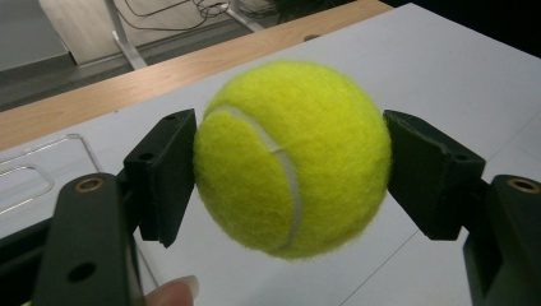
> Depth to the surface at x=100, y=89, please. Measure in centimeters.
approx. 38.1cm
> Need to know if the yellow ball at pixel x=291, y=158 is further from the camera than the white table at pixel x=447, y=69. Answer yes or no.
no
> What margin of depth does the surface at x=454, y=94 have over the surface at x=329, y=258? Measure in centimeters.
approx. 15.7cm
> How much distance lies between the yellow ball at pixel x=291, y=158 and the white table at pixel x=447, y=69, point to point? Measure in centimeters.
approx. 45.0cm
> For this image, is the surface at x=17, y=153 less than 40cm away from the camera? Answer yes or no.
yes
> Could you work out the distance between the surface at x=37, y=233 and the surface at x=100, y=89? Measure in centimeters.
approx. 37.7cm
